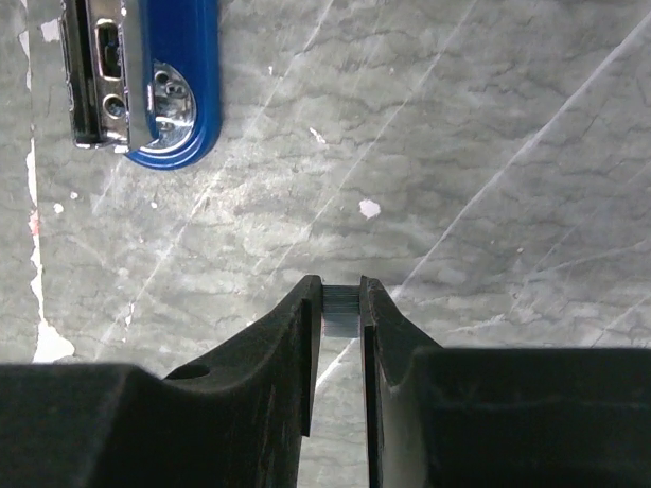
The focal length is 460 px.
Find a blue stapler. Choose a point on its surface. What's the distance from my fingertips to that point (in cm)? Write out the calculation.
Where the fingertips would meet: at (341, 289), depth ≈ 14.9 cm
Blue stapler: at (137, 21), depth ≈ 11.1 cm
Forward = object depth - fingertip depth = 11.1 - 14.9 = -3.8 cm
Right of the fingertips ≈ -4.8 cm
Down from the fingertips ≈ -6.9 cm
Straight-line distance = √(forward² + right² + down²) = √((-3.8)² + (-4.8)² + (-6.9)²) = 9.2 cm
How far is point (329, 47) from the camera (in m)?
0.138
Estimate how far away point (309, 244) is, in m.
0.166
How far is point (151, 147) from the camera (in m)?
0.144
